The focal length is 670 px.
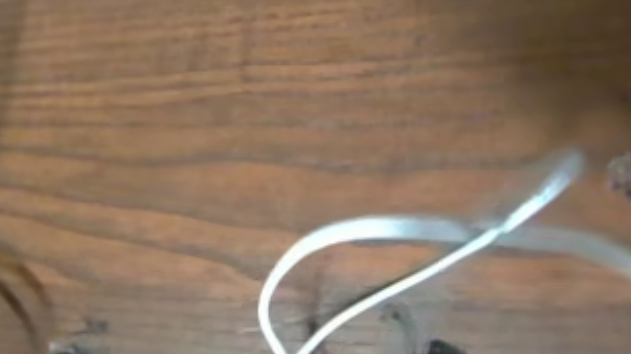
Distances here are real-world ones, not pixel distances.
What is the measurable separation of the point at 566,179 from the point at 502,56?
0.152 ft

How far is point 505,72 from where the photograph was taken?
234mm

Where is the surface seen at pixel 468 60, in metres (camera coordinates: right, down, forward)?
(0.052, -0.041, 0.239)

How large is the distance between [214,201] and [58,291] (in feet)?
0.273

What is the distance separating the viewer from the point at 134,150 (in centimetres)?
27.4

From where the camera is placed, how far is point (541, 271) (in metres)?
0.224

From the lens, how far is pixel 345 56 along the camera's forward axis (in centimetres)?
25.2

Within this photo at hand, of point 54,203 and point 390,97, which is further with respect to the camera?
point 54,203

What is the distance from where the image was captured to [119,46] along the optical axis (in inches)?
11.10

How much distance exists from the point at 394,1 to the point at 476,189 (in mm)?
75

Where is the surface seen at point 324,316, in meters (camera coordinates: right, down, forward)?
(0.003, 0.050, 0.243)

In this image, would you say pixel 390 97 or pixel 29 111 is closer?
pixel 390 97

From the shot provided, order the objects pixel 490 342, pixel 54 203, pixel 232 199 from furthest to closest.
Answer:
pixel 54 203
pixel 232 199
pixel 490 342

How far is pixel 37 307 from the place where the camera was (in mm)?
280

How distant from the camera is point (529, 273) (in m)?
0.225

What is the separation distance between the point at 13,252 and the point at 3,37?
0.339ft

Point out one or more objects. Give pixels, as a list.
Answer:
- white cable (486,238)

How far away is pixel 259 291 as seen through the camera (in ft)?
0.824
